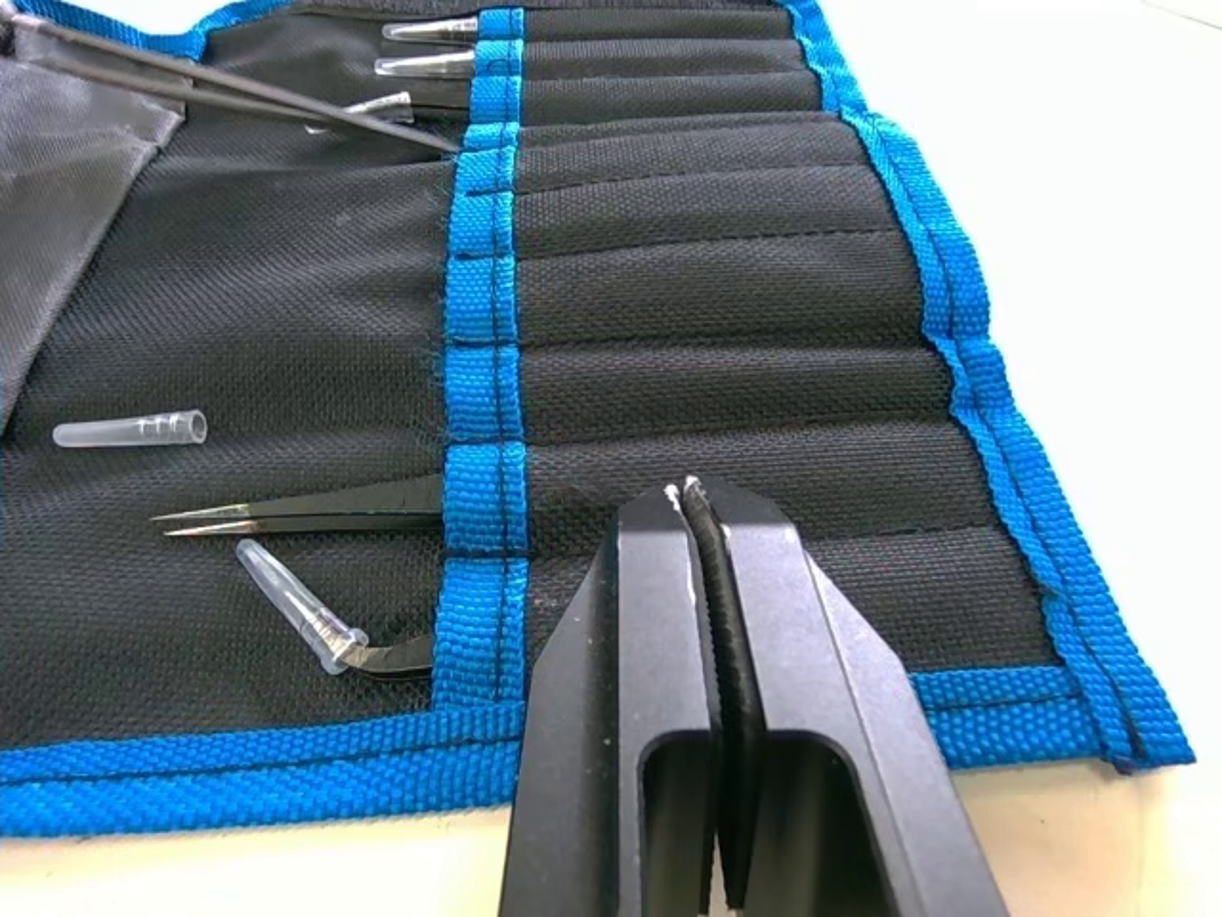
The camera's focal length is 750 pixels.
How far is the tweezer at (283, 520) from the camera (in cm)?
10.8
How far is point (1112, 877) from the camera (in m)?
0.08
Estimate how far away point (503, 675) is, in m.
0.09
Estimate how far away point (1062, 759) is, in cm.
8.9
